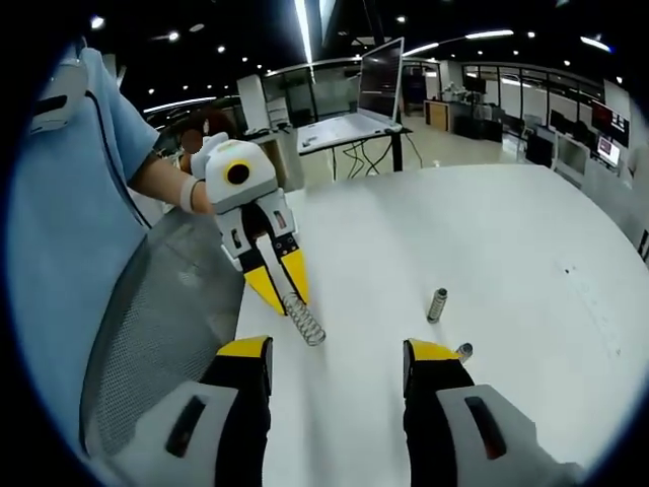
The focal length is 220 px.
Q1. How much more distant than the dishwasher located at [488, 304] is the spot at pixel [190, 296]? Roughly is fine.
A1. Not in view

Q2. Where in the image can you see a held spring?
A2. [305, 320]

